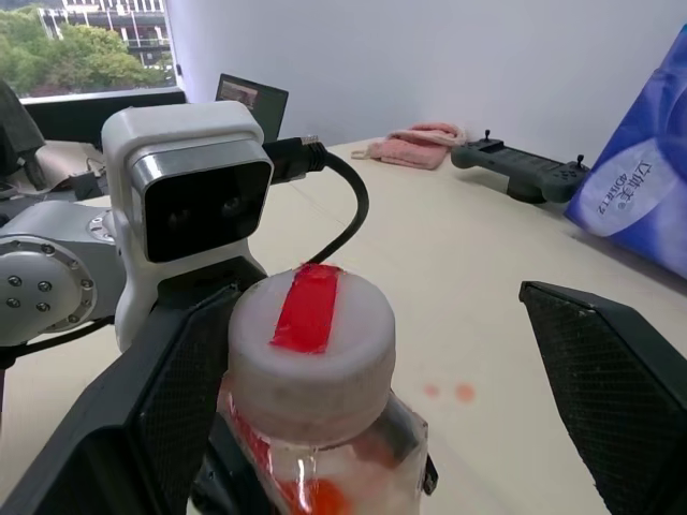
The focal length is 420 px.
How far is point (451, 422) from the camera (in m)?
0.332
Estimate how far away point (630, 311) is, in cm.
7.4
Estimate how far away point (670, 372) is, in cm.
6.2
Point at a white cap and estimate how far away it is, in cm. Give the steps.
Position in the image: (311, 399)
Opposite edges: (229, 357), (394, 357)
Size in pixels = 394 - 229 = 165 px
Actual size ≈ 3.7 cm
Depth = focal length × actual size / size in pixels = 420 × 3.7 / 165 = 9.4 cm
